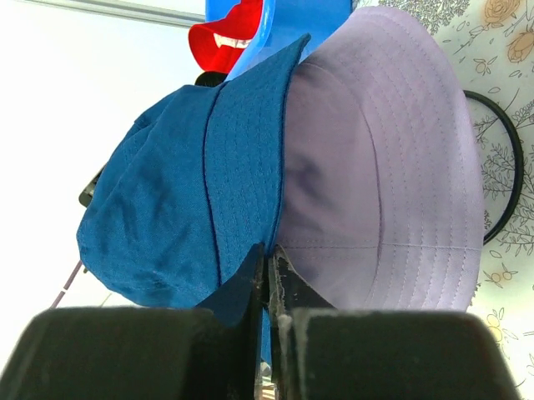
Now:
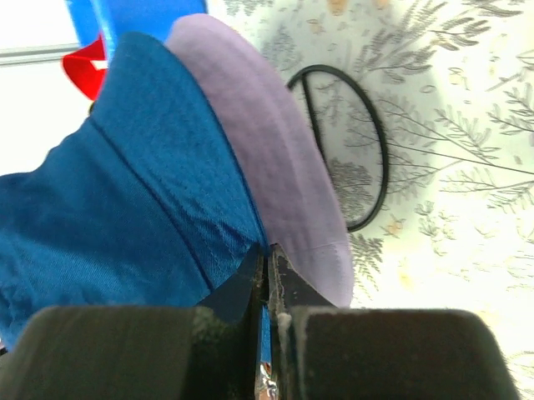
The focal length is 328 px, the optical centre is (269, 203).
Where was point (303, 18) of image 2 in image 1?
[469, 55]
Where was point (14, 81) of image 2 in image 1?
[137, 34]
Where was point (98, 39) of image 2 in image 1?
[231, 17]
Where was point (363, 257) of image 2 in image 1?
hidden
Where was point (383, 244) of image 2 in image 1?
[479, 289]
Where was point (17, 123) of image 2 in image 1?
[127, 72]
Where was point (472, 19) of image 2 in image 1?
out of view
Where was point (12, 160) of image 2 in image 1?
[113, 102]
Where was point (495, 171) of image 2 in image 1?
out of view
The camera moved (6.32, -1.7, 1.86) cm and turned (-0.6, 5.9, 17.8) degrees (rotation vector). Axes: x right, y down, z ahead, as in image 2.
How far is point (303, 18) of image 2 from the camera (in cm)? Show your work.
Same point in image 1: (469, 55)
Lens distortion: small
Corrected for the turn = (469, 55) rotated by (0.6, -5.9, -17.8) degrees = (375, 11)
Shift in x = 375 − 303 = 72 px
Pixels from centre = 375 − 269 = 106 px
Depth = (focal length × move right − pixels from centre × move ahead) / shift = (328 × 6.32 − 106 × 1.86) / 72 = (2072.96 − 197.16) / 72 = 1875.8 / 72 = 26.1 cm
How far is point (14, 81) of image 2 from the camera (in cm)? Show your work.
Same point in image 1: (137, 34)
Lens distortion: small
Corrected for the turn = (137, 34) rotated by (0.6, -5.9, -17.8) degrees = (46, 77)
Shift in x = 46 − 14 = 32 px
Pixels from centre = 46 − 269 = -223 px
Depth = (focal length × move right − pixels from centre × move ahead) / shift = (328 × 6.32 − (-223) × 1.86) / 32 = (2072.96 − (-414.78)) / 32 = 2487.74 / 32 = 77.7 cm
